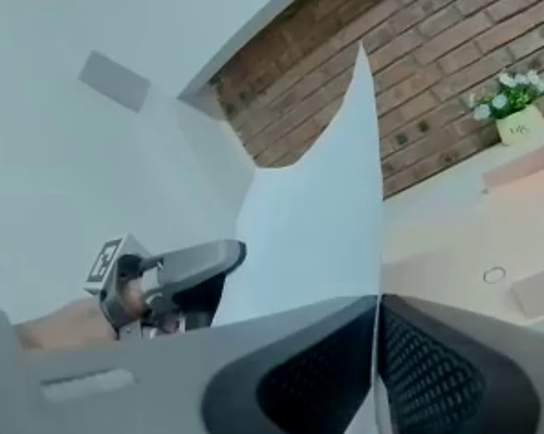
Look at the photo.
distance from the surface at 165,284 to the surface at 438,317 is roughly 23.2 centimeters
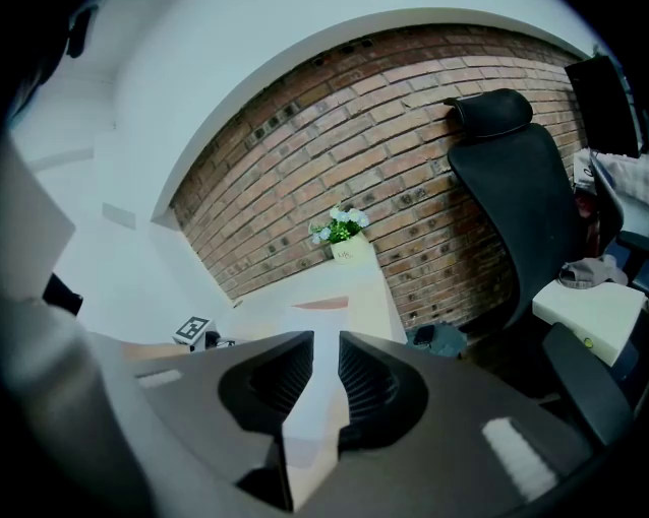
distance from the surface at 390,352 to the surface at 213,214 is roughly 84.3 centimeters
